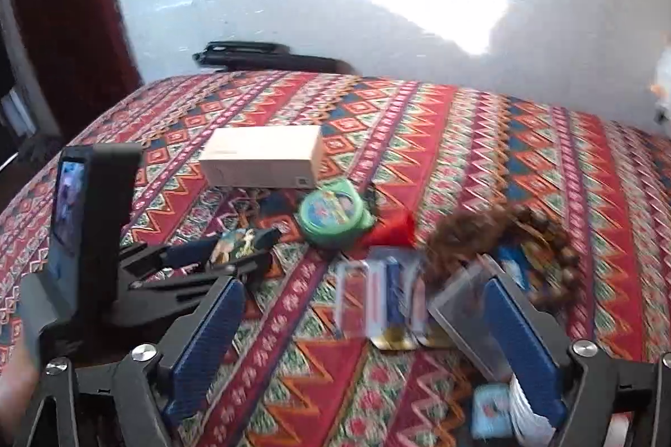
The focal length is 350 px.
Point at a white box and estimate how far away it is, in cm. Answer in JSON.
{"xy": [266, 157], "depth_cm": 29.7}
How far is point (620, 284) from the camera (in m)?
0.22
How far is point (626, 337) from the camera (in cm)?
18.4
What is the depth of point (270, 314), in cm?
22.6
